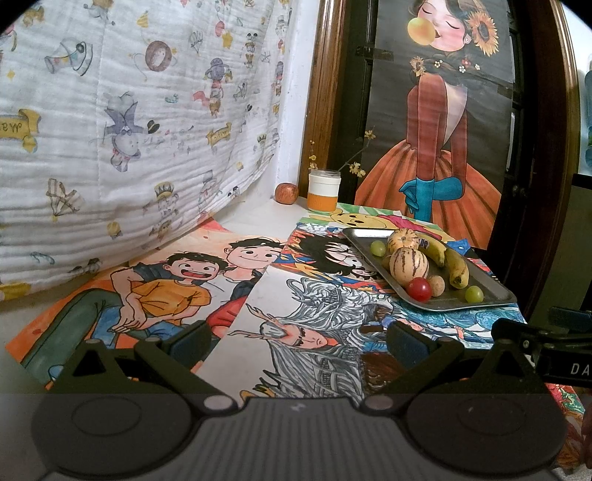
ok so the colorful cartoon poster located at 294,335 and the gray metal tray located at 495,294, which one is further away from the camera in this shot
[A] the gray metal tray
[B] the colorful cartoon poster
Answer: [A] the gray metal tray
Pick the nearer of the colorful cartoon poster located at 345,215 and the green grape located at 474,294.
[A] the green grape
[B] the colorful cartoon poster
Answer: [A] the green grape
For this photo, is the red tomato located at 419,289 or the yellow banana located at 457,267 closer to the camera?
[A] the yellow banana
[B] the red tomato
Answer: [B] the red tomato
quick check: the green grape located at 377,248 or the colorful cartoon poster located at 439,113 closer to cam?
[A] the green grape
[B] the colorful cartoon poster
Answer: [A] the green grape
